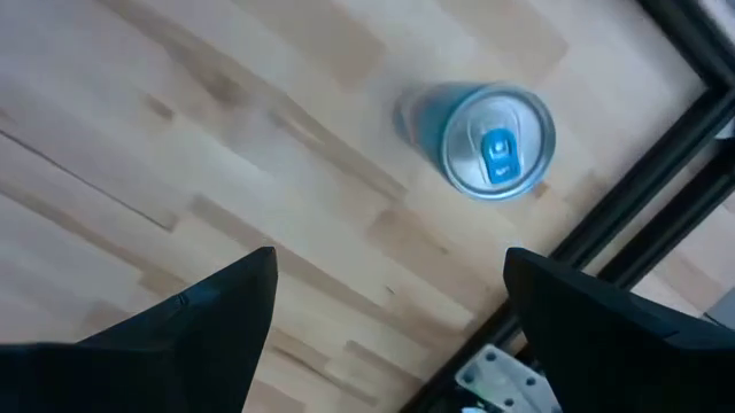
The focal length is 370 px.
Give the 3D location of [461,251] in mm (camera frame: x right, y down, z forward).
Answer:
(84, 42, 333)

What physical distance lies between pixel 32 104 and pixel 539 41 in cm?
37.5

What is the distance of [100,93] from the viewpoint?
0.881ft

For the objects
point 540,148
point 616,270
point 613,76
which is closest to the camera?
point 540,148

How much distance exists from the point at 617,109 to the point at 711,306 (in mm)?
235

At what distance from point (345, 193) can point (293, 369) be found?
0.599 feet

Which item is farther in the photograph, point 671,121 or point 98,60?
point 671,121

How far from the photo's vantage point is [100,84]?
267mm

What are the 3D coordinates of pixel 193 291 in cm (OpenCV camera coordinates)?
(-3.5, 1.8, 7.7)

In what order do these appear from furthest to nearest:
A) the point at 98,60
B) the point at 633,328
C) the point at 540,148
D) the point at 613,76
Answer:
the point at 613,76, the point at 98,60, the point at 540,148, the point at 633,328

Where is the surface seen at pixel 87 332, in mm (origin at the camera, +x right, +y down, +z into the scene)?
(-245, 112, 327)

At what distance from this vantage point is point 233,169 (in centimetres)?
29.4

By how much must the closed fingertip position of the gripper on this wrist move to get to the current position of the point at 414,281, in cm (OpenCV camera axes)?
(3.3, 5.1, 22.9)

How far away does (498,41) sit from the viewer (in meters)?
0.280

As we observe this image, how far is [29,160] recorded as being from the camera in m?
0.279

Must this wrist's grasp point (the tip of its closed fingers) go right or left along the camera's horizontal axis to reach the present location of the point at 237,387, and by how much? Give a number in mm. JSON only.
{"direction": "left", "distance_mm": 38}

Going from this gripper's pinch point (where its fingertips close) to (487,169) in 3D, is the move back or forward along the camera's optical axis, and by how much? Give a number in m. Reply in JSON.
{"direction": "forward", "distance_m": 0.060}

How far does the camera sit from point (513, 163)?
168mm

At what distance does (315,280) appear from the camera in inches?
12.98

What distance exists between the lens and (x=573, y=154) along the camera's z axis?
0.313 metres

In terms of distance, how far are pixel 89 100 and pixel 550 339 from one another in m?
0.323

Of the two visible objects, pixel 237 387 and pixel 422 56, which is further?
pixel 422 56

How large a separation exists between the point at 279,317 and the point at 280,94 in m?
0.194

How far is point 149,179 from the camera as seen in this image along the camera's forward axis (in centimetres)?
29.1

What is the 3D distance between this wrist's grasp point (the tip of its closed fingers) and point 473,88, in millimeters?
99

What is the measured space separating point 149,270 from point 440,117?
0.274 m

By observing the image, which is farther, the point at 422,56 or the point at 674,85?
the point at 674,85
